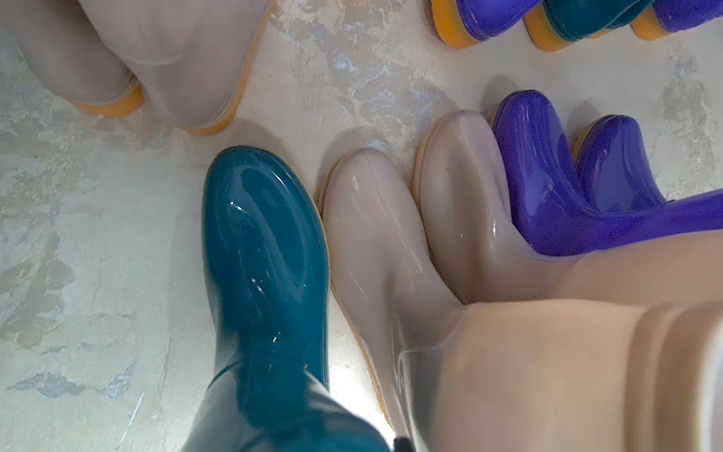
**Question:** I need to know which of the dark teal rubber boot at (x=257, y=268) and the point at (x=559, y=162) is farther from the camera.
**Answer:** The point at (x=559, y=162)

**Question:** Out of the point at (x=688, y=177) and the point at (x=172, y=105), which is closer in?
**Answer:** The point at (x=172, y=105)

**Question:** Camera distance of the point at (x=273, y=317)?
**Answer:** 0.254 metres

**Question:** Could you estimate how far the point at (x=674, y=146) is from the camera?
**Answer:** 0.437 metres

